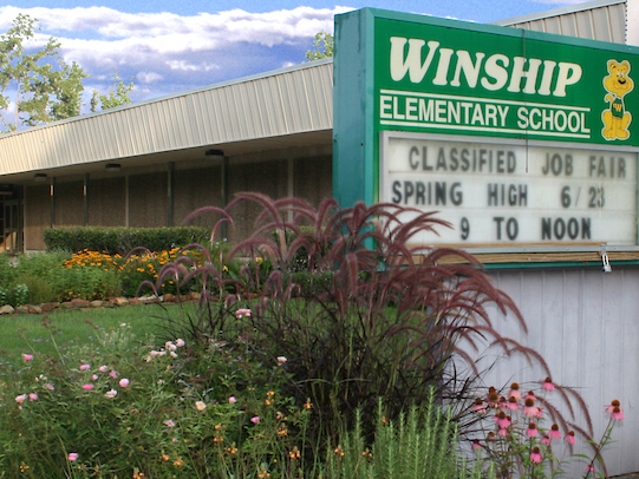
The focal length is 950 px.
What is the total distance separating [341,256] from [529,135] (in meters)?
1.71

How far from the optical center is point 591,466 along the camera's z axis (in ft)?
14.8

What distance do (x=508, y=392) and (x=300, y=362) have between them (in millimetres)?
1113

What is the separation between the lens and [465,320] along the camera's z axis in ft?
15.1

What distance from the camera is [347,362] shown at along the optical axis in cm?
413

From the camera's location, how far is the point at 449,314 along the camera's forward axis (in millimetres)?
4491

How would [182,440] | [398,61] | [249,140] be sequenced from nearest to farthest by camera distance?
1. [182,440]
2. [398,61]
3. [249,140]

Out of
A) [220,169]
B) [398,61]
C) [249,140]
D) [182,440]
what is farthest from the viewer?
[220,169]

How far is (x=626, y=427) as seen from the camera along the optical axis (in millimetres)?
5683

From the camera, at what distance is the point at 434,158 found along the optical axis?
16.7 ft

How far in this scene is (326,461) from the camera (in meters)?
4.08

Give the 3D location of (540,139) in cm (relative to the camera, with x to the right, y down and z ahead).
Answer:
(129, -58, 549)

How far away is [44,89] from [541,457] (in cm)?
8227

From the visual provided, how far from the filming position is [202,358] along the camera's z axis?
4.29 meters

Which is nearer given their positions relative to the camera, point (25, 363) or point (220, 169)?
point (25, 363)

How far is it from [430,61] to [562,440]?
2.26 metres

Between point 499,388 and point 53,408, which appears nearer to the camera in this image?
point 53,408

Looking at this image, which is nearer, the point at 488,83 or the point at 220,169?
the point at 488,83

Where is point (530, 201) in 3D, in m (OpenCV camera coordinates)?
(1.23, -0.22, 5.45)

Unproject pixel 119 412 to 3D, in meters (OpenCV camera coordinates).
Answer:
(-0.79, 0.69, 3.79)

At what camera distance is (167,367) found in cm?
422

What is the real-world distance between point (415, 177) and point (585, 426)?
1841mm

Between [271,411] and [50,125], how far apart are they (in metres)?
32.6
